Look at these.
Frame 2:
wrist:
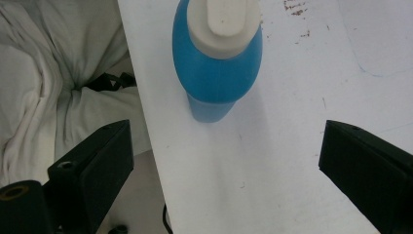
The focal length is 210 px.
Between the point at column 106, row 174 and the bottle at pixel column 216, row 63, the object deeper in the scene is the bottle at pixel column 216, row 63.
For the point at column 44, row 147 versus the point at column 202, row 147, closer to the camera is the point at column 202, row 147.
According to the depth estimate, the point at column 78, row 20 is forty centimetres from the camera.
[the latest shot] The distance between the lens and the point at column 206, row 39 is nine centimetres.
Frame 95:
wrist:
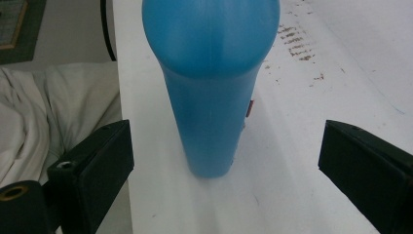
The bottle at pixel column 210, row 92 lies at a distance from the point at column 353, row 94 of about twenty-four centimetres.
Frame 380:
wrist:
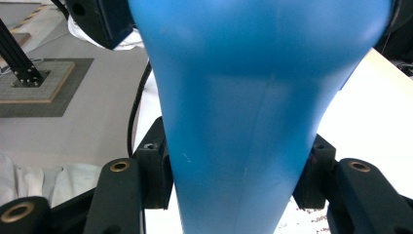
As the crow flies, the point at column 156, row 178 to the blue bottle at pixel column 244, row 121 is four centimetres.
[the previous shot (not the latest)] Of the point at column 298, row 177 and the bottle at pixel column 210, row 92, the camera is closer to the bottle at pixel column 210, row 92.
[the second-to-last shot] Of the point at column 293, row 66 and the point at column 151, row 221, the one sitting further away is the point at column 293, row 66.
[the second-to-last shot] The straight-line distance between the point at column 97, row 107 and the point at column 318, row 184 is thirty-nine centimetres.
